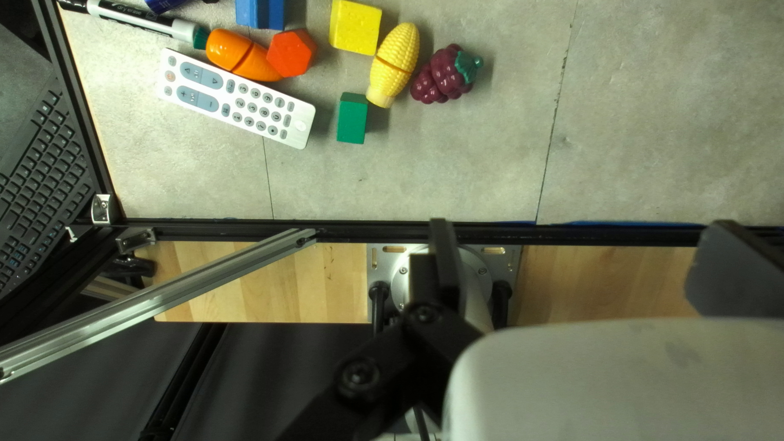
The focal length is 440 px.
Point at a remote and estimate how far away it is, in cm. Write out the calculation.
Location: (197, 86)
Opposite edges: (160, 71), (310, 129)
Apparent size = √((310 − 160)² + (129 − 71)²) = 161 px
Real size ≈ 14.9 cm
Distance = focal length × real size ÷ apparent size = 440 × 14.9 ÷ 161 = 40.7 cm
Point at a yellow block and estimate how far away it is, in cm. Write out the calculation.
Location: (355, 20)
Opposite edges: (330, 23), (378, 30)
Apparent size = √((378 − 330)² + (30 − 23)²) = 49 px
Real size ≈ 4.5 cm
Distance = focal length × real size ÷ apparent size = 440 × 4.5 ÷ 49 = 40.4 cm
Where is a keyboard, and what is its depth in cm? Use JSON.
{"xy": [47, 185], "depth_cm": 63.6}
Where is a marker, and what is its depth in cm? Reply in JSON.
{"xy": [175, 28], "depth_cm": 39.6}
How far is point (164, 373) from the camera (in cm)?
102.4
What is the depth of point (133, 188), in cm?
49.0
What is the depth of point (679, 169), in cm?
48.0
